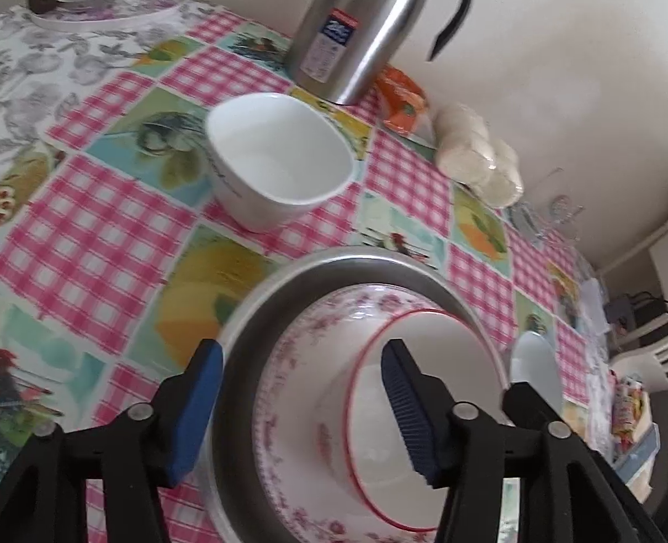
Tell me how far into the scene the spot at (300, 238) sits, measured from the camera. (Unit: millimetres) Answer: approx. 281 mm
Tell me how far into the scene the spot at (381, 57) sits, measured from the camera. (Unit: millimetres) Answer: approx. 359 mm
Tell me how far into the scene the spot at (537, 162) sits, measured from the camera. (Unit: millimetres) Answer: approx. 557 mm
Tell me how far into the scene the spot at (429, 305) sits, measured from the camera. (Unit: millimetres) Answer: approx. 233 mm
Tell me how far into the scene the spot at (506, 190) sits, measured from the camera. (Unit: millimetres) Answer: approx. 434 mm
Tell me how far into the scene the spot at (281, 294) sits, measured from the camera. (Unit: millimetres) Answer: approx. 181 mm
